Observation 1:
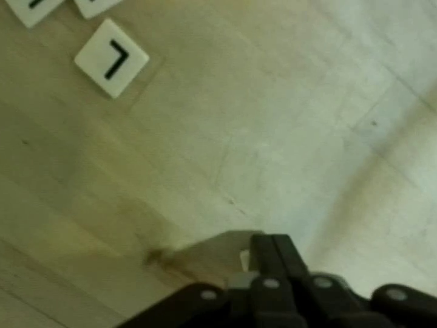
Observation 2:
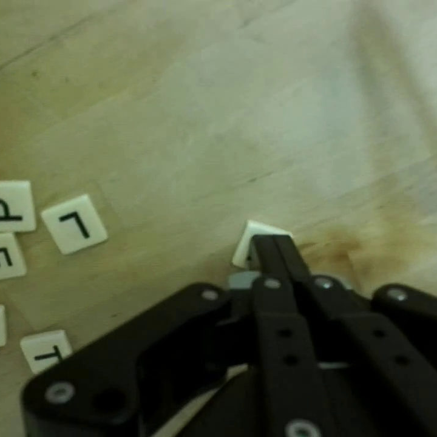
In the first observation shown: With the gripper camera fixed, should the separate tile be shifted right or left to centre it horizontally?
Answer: Right
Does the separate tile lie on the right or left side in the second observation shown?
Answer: Left
